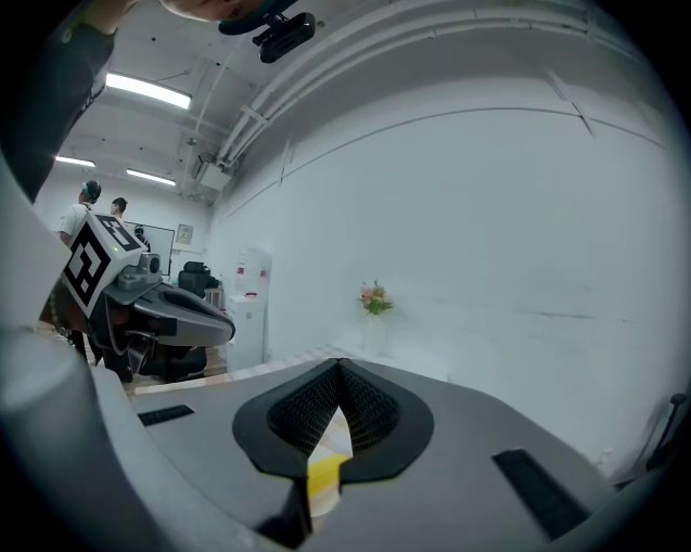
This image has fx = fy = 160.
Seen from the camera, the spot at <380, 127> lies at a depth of 83.4 centimetres.
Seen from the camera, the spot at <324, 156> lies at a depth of 111.4 centimetres.
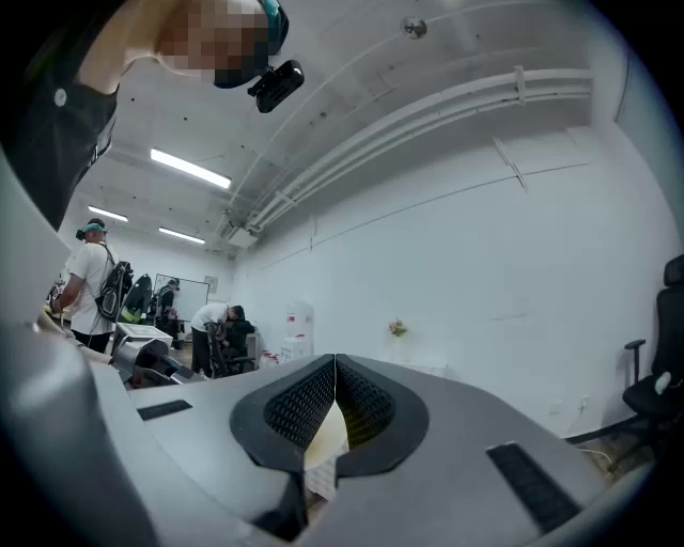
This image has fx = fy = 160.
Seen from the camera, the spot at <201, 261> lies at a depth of 433.4 centimetres.
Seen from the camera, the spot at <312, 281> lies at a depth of 206.0 centimetres.
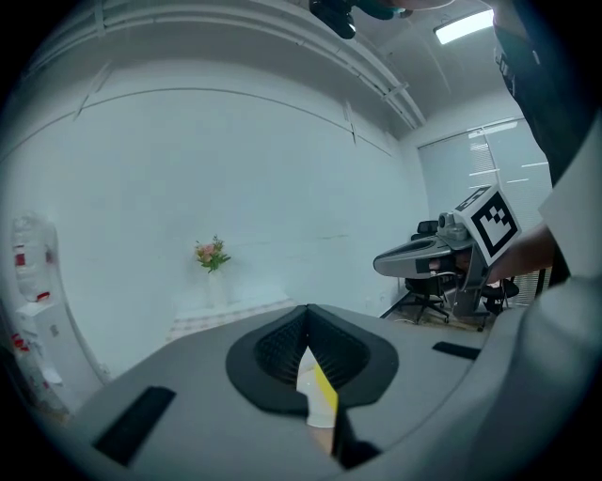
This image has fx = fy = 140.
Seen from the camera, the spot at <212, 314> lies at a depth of 58.7 centimetres.
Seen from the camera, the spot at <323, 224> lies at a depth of 102.8 centimetres.
